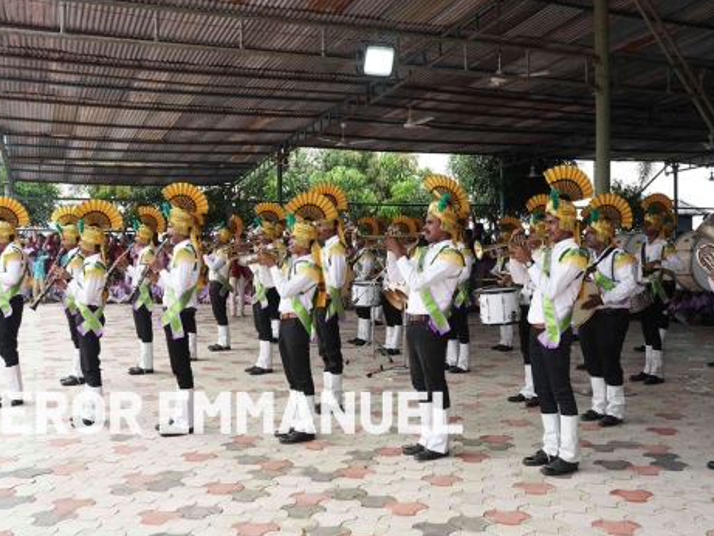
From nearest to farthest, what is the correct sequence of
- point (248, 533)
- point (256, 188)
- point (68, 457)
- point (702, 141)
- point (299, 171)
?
1. point (248, 533)
2. point (68, 457)
3. point (702, 141)
4. point (256, 188)
5. point (299, 171)

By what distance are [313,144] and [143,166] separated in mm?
5951

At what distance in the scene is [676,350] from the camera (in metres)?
10.4

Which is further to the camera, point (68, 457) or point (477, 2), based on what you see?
point (477, 2)

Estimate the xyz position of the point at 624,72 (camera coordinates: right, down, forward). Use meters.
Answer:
(4.73, -3.46, 13.05)

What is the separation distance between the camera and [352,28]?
30.9 feet

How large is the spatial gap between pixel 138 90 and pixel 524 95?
711 cm

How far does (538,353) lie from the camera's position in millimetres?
5254

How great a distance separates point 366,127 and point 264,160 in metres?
4.51

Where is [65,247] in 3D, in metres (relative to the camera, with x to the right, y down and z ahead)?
(-3.26, -0.24, 8.52)

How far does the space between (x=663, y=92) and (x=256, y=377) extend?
26.2ft

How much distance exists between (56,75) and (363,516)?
10025 millimetres

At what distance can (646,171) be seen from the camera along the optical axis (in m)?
27.0

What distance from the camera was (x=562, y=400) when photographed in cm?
508

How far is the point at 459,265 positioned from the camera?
549cm

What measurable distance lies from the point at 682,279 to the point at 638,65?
480 cm

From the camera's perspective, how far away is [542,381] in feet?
17.1

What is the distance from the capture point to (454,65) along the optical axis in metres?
12.3

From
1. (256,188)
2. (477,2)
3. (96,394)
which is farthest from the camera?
(256,188)

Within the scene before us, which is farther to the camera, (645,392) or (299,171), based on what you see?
(299,171)

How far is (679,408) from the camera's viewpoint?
6.90 meters

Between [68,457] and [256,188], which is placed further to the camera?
[256,188]

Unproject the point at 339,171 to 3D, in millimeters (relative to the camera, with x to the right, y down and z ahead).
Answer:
(-745, -4266, 33046)
